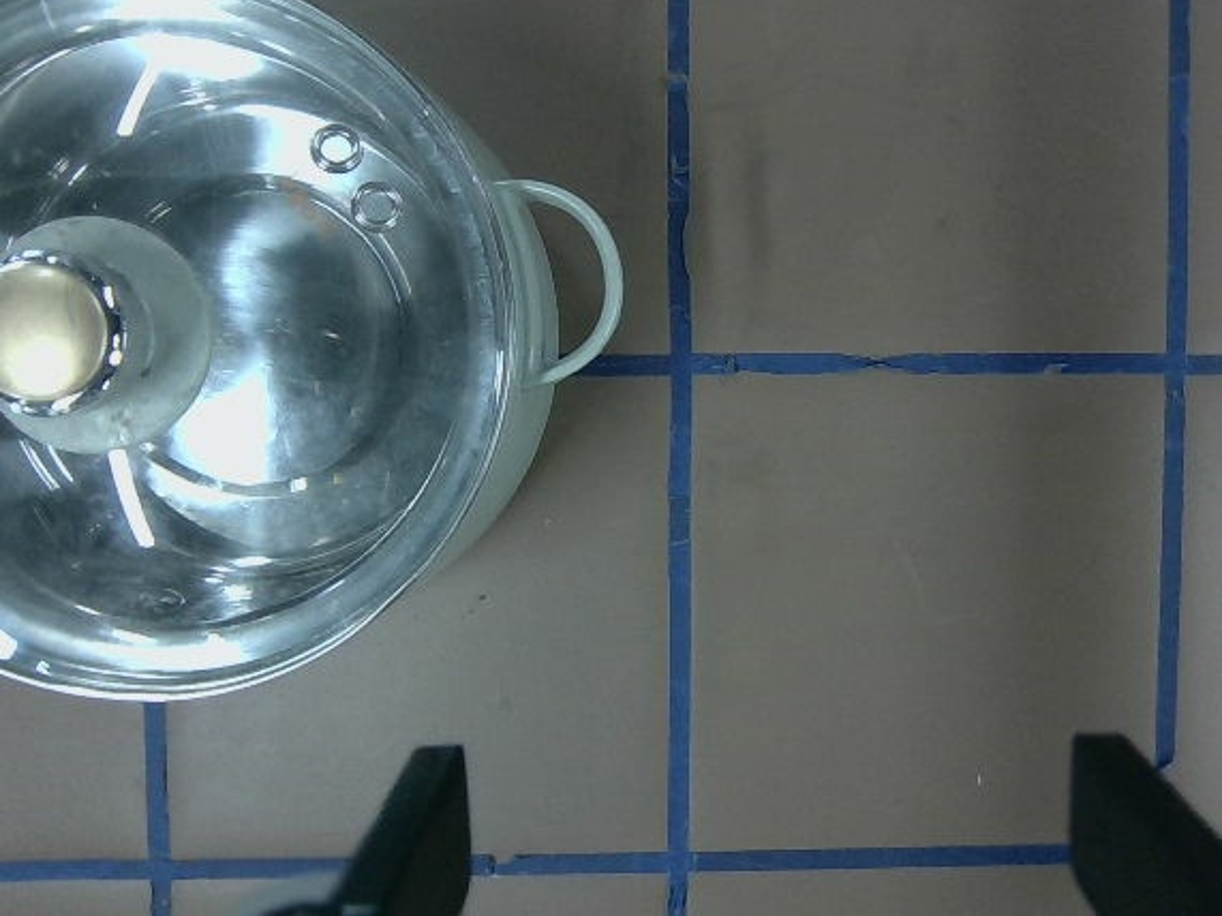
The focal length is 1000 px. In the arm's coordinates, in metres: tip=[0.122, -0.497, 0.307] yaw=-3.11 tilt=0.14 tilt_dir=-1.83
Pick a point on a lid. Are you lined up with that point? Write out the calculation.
Lid: pixel (260, 315)
Where the gripper would land: (693, 538)
Gap right in the picture ≈ -0.175 m
Gap up in the picture ≈ 0.101 m
Picture right, in the arm's axes = (cos(yaw), sin(yaw)) = (cos(-3.11), sin(-3.11)) = (-1.000, -0.032)
Picture up, in the arm's axes = (-sin(yaw), cos(yaw)) = (0.032, -1.000)
Move = gap right × picture right + gap up × picture up = -0.175 × (-1.000, -0.032) + 0.101 × (0.032, -1.000) = (0.178, -0.095) m
Goal = tip + move = (0.122, -0.497) + (0.178, -0.095) = (0.300, -0.592) m
Length of the move = √(0.178² + (-0.095)²) = 0.202 m
Lined up (within 0.02 m)? 0.202 ≥ 0.02, so no
